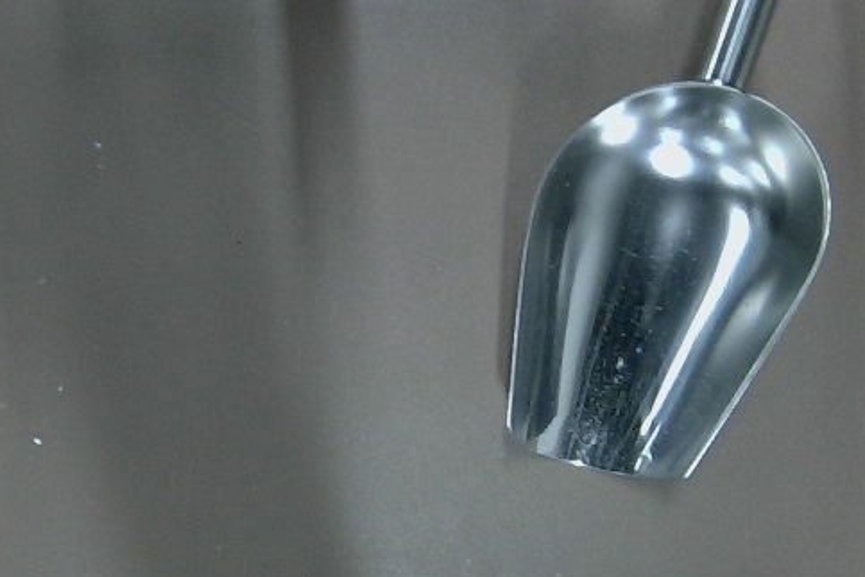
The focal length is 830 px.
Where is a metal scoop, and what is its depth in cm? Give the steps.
Pixel: (679, 224)
Edge pixels: (602, 113), (821, 253)
Span in pixels = √((821 − 602)² + (253 − 113)²) = 260 px
Physical span ≈ 8.9 cm
Depth = focal length × physical span / span in pixels = 830 × 8.9 / 260 = 28.4 cm
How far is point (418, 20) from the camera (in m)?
0.309
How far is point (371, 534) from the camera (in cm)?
33.0
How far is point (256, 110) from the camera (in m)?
0.314
